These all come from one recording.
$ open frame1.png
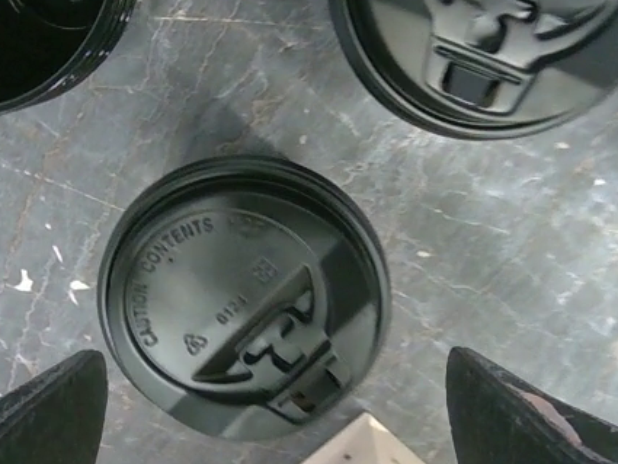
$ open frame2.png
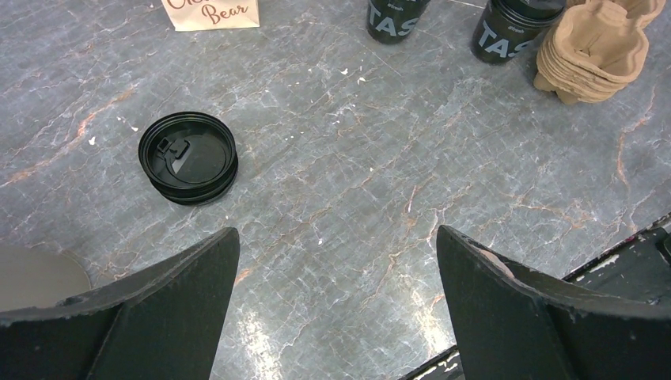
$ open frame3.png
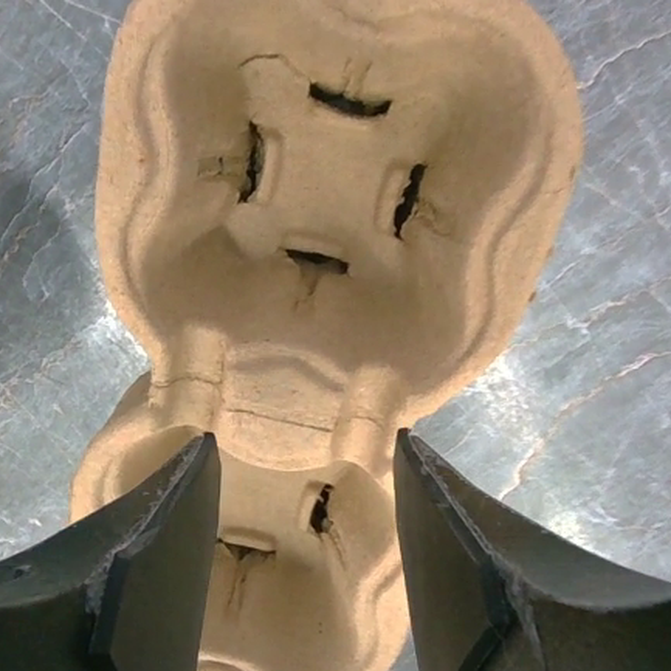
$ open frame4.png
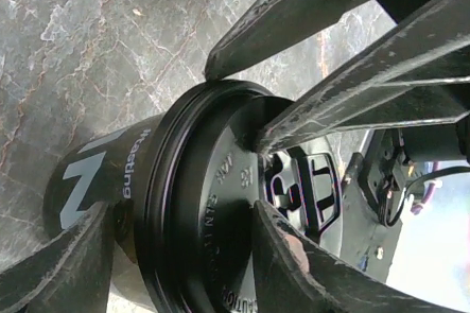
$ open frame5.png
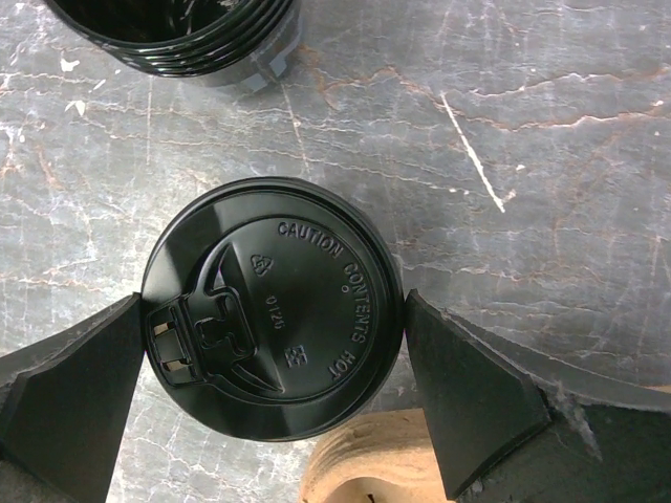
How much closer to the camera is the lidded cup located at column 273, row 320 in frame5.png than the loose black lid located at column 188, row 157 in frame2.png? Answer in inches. 8.4
